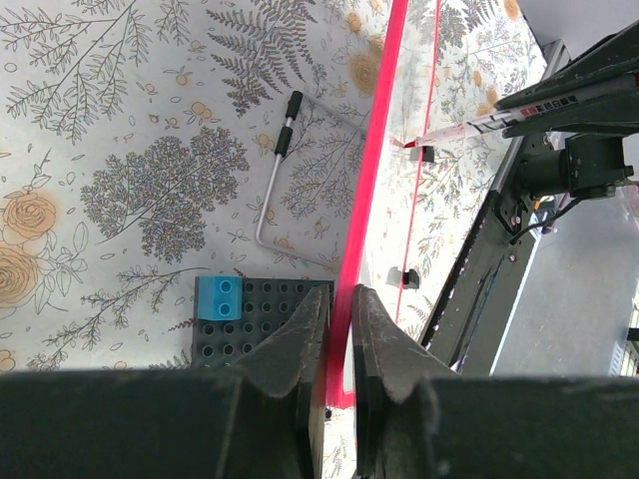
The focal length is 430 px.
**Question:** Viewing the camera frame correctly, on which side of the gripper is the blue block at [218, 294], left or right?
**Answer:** left

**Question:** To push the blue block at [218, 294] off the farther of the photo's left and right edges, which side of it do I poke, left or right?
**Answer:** left

